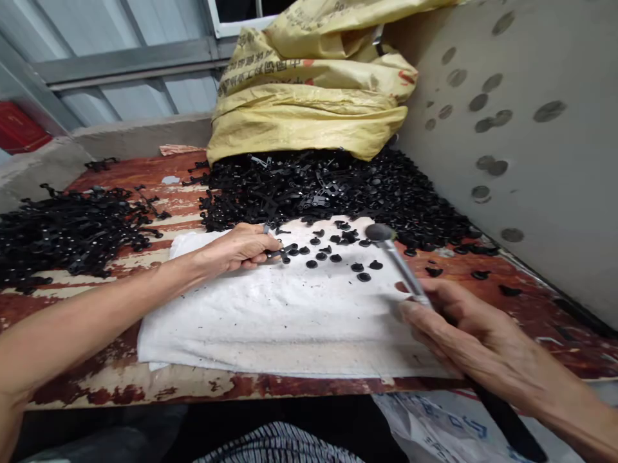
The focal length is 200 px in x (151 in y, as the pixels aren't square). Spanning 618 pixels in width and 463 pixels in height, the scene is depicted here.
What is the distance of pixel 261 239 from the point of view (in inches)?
9.11

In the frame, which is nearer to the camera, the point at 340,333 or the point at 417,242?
the point at 340,333

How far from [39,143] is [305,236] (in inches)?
34.40

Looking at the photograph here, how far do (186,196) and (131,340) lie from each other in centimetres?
39.2

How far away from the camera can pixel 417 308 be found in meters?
0.212

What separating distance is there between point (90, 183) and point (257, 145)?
1.832ft

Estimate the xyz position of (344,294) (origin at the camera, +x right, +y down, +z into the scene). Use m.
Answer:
(0.041, 0.106, 0.274)

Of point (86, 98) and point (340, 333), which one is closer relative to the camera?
point (340, 333)

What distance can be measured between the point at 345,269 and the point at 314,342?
125mm

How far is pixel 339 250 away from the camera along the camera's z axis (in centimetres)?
32.7

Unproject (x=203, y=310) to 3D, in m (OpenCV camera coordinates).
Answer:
(-0.135, 0.136, 0.233)

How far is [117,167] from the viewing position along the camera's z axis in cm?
53.9

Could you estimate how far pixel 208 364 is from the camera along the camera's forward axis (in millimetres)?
202

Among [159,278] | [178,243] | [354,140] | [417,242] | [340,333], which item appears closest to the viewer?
[159,278]

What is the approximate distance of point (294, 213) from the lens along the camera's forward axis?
1.186ft

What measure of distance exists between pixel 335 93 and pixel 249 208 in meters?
0.316

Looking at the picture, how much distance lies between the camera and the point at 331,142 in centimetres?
39.2

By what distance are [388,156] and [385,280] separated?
387mm

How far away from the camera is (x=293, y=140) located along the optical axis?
1.264ft

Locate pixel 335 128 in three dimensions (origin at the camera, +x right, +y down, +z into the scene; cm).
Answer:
(4.3, -25.0, 39.2)

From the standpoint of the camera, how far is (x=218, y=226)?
341mm

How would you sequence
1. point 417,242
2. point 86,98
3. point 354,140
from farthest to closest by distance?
point 86,98, point 354,140, point 417,242

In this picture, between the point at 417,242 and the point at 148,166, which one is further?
the point at 148,166
